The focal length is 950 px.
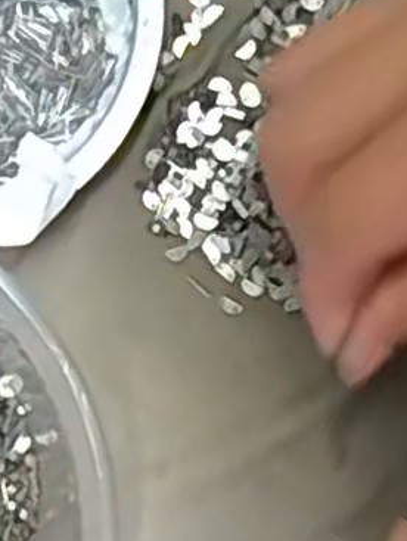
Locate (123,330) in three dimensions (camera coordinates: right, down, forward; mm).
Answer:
(-22, 16, 261)

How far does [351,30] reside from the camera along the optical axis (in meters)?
0.21

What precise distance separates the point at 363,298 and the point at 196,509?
8.1cm

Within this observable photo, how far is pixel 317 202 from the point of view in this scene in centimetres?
20.7

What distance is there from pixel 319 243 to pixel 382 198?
0.075 feet

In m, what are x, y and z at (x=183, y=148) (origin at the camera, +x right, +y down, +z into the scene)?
(-0.006, -0.034, 0.267)

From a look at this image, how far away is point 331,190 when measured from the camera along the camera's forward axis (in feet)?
0.67

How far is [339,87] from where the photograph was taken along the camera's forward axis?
20.0 cm

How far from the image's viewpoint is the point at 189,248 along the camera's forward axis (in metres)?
0.27

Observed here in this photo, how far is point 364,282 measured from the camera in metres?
0.21

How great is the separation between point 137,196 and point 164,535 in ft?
0.30

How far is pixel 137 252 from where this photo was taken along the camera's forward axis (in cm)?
26.5

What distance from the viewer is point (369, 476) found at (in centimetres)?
26.7

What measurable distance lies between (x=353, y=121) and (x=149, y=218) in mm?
84

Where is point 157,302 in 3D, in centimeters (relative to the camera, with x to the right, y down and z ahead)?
(-1.3, 0.9, 26.4)

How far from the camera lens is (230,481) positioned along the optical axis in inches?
10.29

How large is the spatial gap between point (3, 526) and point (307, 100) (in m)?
0.14

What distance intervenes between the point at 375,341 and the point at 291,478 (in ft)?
0.19
